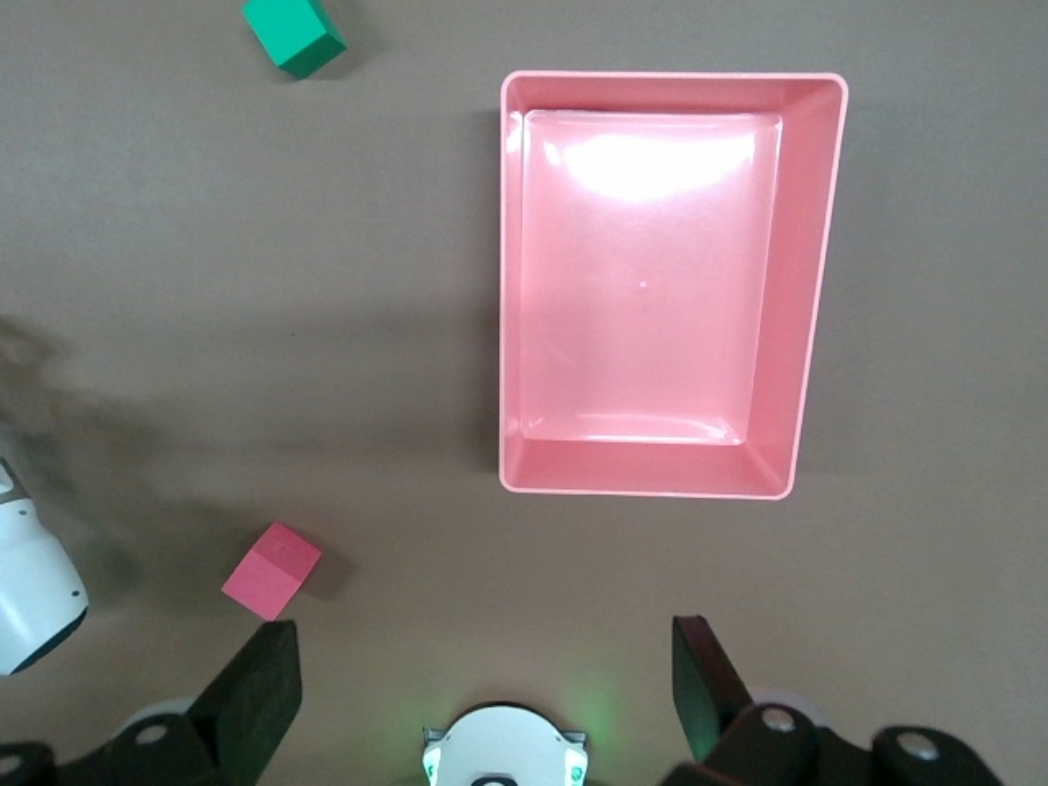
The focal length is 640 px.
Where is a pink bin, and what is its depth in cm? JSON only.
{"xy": [667, 197], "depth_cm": 54.8}
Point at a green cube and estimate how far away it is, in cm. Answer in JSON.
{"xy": [300, 40], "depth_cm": 48.4}
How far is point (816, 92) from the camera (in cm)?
45.8
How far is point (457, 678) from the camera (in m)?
0.709
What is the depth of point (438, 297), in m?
0.586
